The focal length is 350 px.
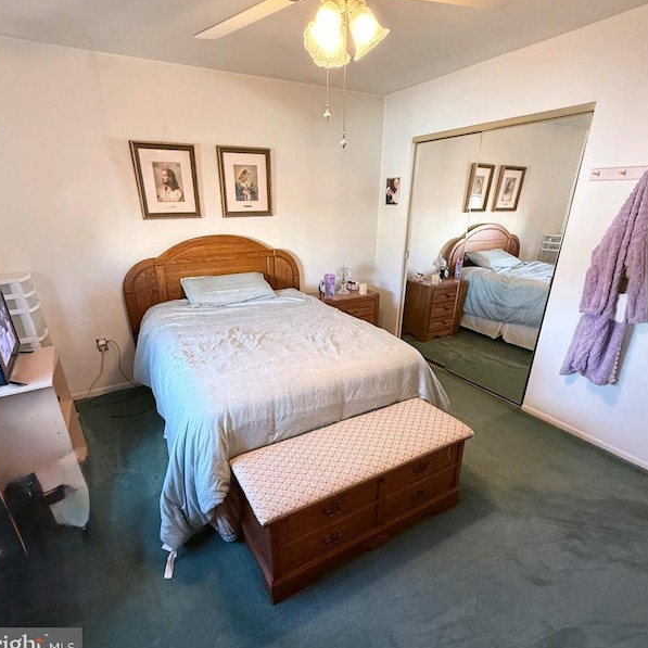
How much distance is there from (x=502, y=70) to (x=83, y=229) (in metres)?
3.14

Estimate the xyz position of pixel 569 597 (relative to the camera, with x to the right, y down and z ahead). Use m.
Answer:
(0.99, 1.10, 1.45)

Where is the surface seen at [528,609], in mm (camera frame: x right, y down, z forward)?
(796, 1114, 1403)

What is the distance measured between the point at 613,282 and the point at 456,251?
1256 mm

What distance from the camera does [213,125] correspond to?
269 centimetres

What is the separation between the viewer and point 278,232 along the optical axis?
10.5 ft

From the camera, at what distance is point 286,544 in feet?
4.43

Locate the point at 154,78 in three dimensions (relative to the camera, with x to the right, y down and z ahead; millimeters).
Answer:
(-1209, -1749, 2418)

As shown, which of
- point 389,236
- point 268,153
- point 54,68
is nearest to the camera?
point 54,68

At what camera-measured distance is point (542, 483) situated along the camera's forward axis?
2.01 meters

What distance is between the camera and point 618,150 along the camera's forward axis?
76.7 inches

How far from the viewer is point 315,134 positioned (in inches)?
122

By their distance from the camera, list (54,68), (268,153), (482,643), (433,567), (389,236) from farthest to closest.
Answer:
1. (389,236)
2. (268,153)
3. (54,68)
4. (433,567)
5. (482,643)

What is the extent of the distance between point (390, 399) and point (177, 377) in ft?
3.57

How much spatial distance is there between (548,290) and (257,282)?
2173mm

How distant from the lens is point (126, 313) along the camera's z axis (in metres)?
2.77

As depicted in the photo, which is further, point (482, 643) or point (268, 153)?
point (268, 153)

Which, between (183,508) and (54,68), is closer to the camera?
(183,508)

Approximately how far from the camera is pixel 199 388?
5.09 ft

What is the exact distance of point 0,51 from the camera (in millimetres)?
2006

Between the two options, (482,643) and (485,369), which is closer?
(482,643)

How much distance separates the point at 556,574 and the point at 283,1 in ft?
8.36

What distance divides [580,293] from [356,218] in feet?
6.78
